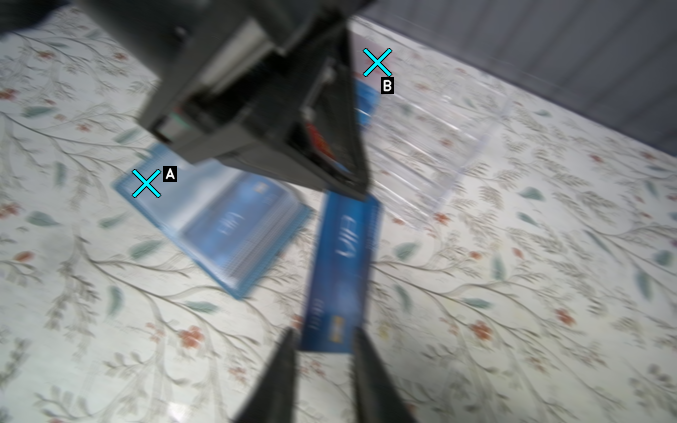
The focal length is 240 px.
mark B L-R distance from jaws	right by 2.2 inches
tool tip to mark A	8.4 inches
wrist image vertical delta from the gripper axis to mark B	up by 4.0 inches
